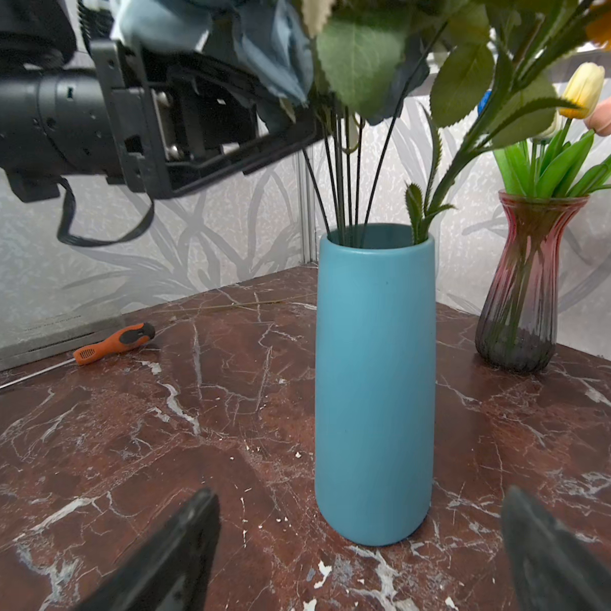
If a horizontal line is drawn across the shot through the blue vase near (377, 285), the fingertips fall below it.
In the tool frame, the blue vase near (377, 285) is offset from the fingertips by 0.5 in right, 0.5 in up and 4.6 in forward.
